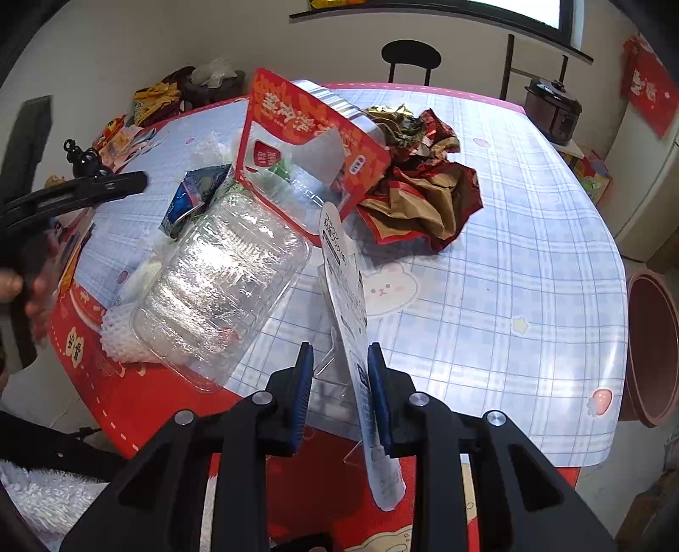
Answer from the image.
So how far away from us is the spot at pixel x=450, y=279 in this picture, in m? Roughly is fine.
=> 0.23 meters
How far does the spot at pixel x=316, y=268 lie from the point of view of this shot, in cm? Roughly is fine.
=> 26 centimeters
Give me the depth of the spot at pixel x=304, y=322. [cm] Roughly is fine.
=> 23 centimeters
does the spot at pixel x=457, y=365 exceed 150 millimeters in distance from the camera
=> Yes
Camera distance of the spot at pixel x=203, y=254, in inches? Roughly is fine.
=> 8 inches
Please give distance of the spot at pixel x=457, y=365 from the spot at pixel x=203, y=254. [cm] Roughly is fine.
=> 24 centimeters
